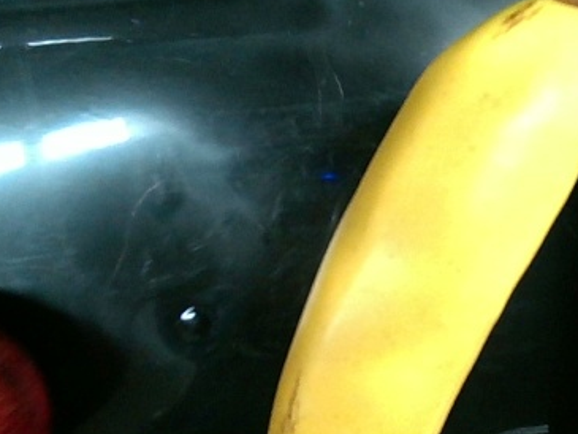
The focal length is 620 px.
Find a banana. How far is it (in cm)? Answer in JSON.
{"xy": [472, 171], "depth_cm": 11.0}
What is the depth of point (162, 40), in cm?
18.6
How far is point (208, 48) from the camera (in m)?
0.19
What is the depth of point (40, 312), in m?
0.20
